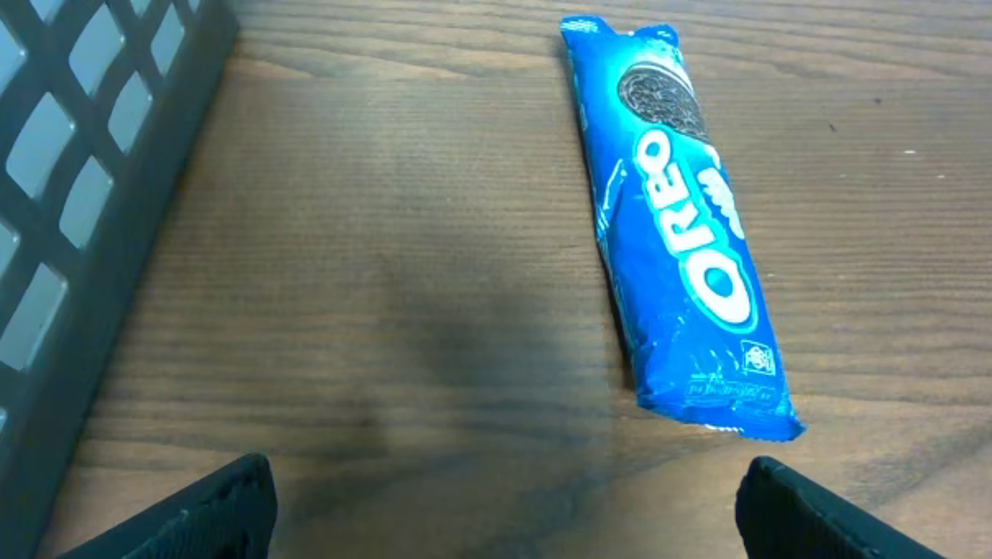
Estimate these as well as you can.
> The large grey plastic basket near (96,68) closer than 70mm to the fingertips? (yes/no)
no
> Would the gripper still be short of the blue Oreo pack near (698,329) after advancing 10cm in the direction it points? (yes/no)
no
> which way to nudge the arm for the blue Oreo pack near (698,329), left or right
right
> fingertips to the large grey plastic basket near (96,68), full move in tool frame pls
left by 112mm, up by 65mm, forward by 88mm
